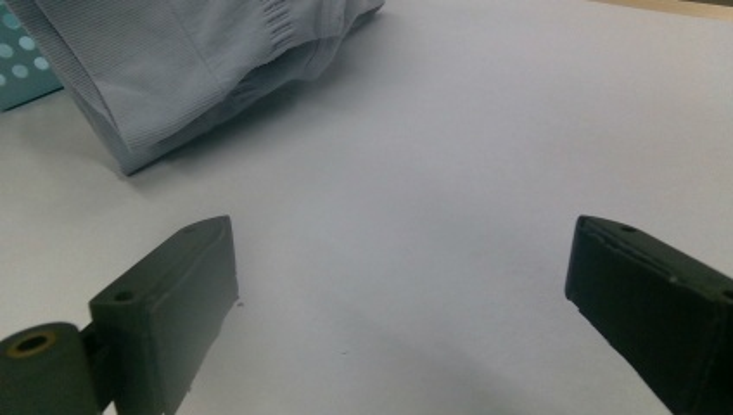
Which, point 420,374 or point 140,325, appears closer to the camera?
point 140,325

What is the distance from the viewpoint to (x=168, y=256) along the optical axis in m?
0.072

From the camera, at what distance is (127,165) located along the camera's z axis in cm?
21.9

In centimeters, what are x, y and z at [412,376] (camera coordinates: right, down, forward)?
(1.7, 6.0, 13.3)

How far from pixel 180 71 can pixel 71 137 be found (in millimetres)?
121

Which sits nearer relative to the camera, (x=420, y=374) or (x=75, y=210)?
(x=420, y=374)

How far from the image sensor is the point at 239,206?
198 millimetres

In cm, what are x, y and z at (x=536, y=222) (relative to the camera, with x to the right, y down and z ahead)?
(8.0, 0.7, 17.6)

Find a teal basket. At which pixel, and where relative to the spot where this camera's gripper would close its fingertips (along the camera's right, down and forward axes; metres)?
(21, 59), offset (-0.266, -0.117, 0.167)

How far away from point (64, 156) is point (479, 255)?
0.262m

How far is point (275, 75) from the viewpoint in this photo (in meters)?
0.237

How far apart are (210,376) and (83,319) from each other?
0.068m

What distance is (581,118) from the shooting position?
227mm

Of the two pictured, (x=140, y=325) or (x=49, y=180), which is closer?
(x=140, y=325)

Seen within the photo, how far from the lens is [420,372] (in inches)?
5.27

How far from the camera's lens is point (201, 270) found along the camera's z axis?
72 millimetres

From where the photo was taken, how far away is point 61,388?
0.050 meters

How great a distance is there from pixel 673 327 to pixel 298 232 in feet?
0.480
